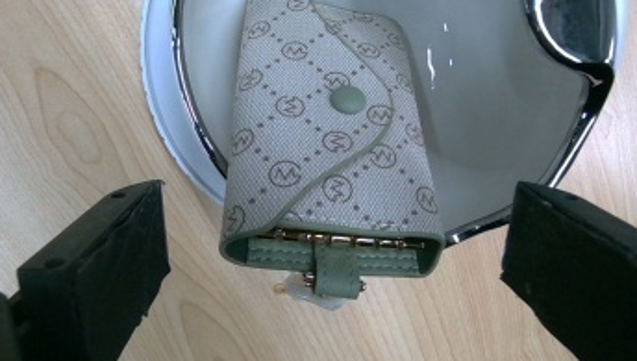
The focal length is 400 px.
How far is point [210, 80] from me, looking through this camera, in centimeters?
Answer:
Roughly 12.7 cm
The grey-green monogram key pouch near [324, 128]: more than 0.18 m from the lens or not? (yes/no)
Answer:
No
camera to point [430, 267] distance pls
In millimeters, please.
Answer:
Roughly 117 mm
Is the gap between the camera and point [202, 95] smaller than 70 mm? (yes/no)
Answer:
No
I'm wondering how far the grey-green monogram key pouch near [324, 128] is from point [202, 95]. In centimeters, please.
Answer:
Roughly 4.0 cm
